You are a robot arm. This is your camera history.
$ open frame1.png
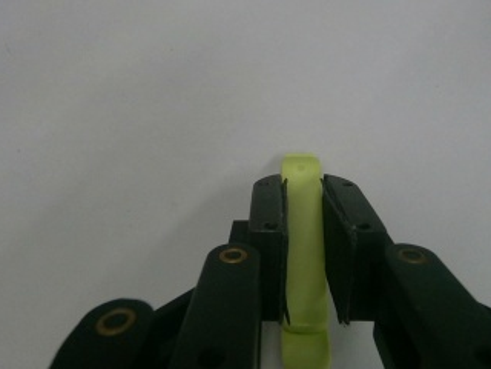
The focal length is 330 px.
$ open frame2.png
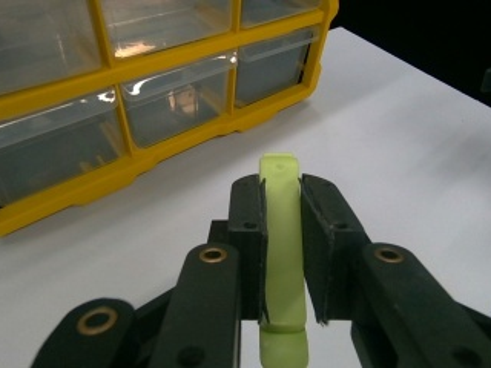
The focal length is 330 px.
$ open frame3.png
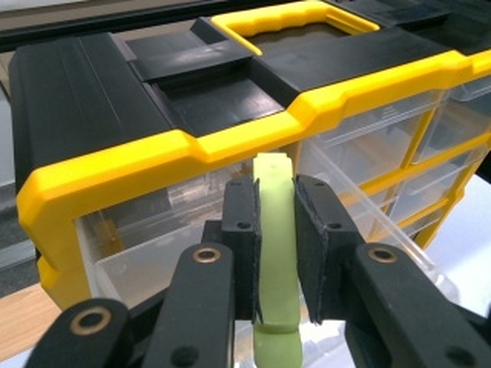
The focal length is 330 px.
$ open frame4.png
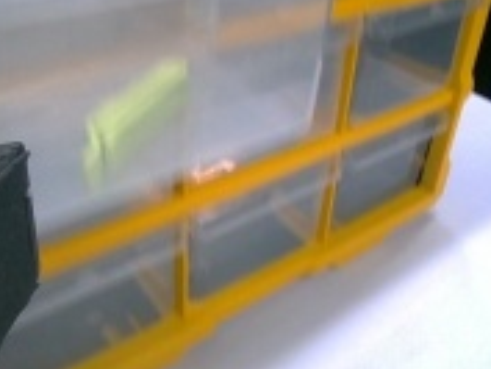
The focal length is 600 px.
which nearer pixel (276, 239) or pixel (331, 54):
pixel (331, 54)
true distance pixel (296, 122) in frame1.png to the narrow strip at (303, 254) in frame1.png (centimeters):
6.1
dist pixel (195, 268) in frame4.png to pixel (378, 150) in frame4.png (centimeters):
15.2
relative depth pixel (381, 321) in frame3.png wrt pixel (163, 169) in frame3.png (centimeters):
-8.0
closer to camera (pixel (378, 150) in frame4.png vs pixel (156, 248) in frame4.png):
pixel (156, 248) in frame4.png
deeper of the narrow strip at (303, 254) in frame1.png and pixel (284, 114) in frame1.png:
pixel (284, 114) in frame1.png
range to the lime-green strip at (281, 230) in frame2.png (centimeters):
9.2
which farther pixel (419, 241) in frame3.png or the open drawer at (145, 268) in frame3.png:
pixel (419, 241) in frame3.png
